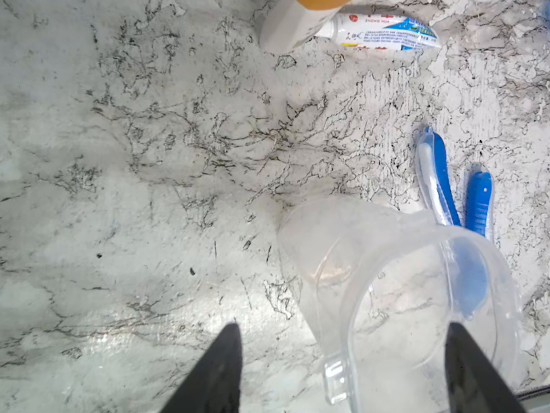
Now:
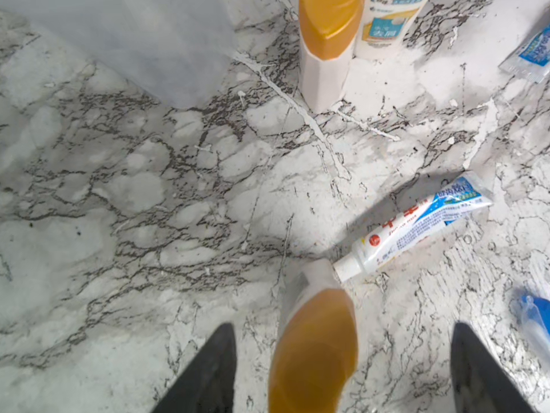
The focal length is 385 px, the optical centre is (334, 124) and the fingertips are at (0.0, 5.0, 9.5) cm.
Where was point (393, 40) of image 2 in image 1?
out of view
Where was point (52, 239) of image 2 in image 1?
out of view
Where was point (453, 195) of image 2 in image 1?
[419, 25]
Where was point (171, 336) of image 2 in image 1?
out of view
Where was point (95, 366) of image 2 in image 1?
out of view
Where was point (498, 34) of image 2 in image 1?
out of view
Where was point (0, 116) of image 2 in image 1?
out of view
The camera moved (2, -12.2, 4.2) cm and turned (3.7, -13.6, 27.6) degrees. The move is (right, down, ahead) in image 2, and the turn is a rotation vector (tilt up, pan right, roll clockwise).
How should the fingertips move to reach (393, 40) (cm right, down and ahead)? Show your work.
In image 1: out of view, so can't triangulate
Estimated depth ≈ 21.4 cm
Right of the camera ≈ 3.2 cm
Down from the camera ≈ -4.4 cm
Offset = (right, down, depth) − fingertips = (3.2, -4.4, 21.4) − (0.0, 5.0, 9.5) = (3.2, -9.4, 11.9) cm
Between the fingers? no
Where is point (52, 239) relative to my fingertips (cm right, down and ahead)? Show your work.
In image 1: out of view, so can't triangulate
Estimated depth ≈ 20.9 cm
Right of the camera ≈ -15.4 cm
Down from the camera ≈ 5.9 cm
Offset = (right, down, depth) − fingertips = (-15.4, 5.9, 20.9) − (0.0, 5.0, 9.5) = (-15.4, 0.9, 11.4) cm
Between the fingers? no
